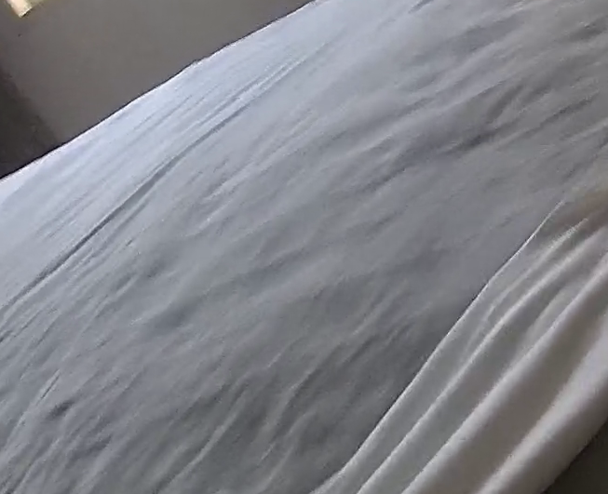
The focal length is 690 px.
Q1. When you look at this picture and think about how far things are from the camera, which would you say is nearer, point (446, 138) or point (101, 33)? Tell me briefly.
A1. Closer: point (446, 138)

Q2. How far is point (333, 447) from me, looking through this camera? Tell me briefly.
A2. Maybe 23.8 centimetres.

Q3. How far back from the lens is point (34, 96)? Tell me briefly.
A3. Roughly 260.6 centimetres.

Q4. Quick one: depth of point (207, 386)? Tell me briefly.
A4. Roughly 32.3 centimetres from the viewpoint.

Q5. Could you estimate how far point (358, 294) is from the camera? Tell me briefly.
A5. 32.2 centimetres or so.

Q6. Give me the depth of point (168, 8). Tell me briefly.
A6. It's about 244.2 centimetres away.

